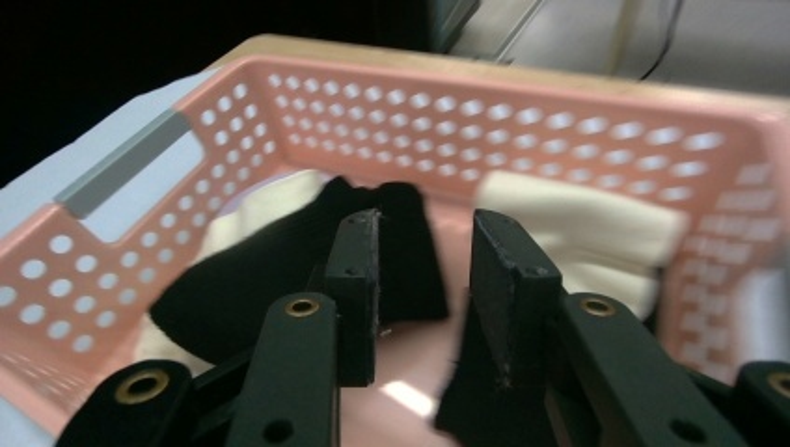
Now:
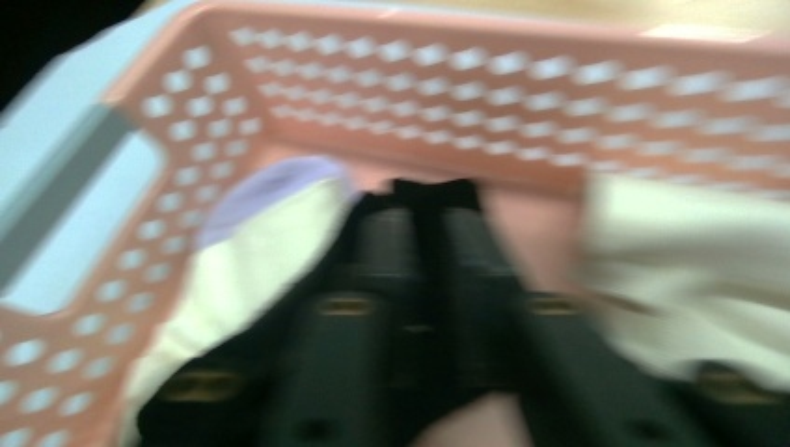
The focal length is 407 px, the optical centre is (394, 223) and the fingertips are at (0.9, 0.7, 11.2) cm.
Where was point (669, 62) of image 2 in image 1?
[538, 104]
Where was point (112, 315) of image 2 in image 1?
[146, 258]
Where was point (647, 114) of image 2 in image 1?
[535, 142]
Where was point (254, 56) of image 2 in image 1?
[278, 95]
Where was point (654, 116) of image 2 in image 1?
[540, 144]
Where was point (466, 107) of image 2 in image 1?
[421, 136]
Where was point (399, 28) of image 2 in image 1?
[375, 78]
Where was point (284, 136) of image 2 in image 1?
[293, 159]
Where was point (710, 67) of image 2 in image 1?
[563, 109]
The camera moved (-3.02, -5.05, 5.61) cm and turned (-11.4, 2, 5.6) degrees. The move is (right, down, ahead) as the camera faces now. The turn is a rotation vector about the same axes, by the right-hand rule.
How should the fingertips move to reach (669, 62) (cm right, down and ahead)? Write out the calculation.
In image 1: (538, 104)
Lens distortion: small
Corrected for the turn = (538, 104) rotated by (11.4, -2, -5.6) degrees = (517, -3)
Parallax in x = 517 - 669 = -152 px
Pixels from centre = 517 - 394 = 123 px
Depth = (focal length * move right - pixels from centre * move ahead) / parallax = (407 * (-3.02) - 123 * 5.61) / (-152) = (-1229.14 - 690.03) / (-152) = -1919.17 / (-152) = 12.6 cm
Right of the camera = (x - centre x) * depth / focal length = (669 - 394) * 12.6 / 407 = 8.5 cm
Down from the camera = (y - centre y) * depth / focal length = (62 - 223) * 12.6 / 407 = -5.0 cm
From the fingertips = (right, down, depth) - fingertips = (8.5, -5.0, 12.6) - (0.9, 0.7, 11.2) = (7.6, -5.7, 1.4) cm
Between the fingers? no
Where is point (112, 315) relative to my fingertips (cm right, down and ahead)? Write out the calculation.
In image 1: (146, 258)
Lens distortion: small
Corrected for the turn = (146, 258) rotated by (11.4, -2, -5.6) degrees = (128, 202)
Parallax in y = 202 - 315 = -113 px
Pixels from centre = 202 - 223 = -21 px
Depth = (focal length * move down - pixels from centre * move ahead) / parallax = (407 * (-5.05) - (-21) * 5.61) / (-113) = (-2055.35 - (-117.81)) / (-113) = -1937.54 / (-113) = 17.1 cm
Right of the camera = (x - centre x) * depth / focal length = (112 - 394) * 17.1 / 407 = -11.8 cm
Down from the camera = (y - centre y) * depth / focal length = (315 - 223) * 17.1 / 407 = 3.9 cm
From the fingertips = (right, down, depth) - fingertips = (-11.8, 3.9, 17.1) - (0.9, 0.7, 11.2) = (-12.7, 3.2, 5.9) cm
Between the fingers? no
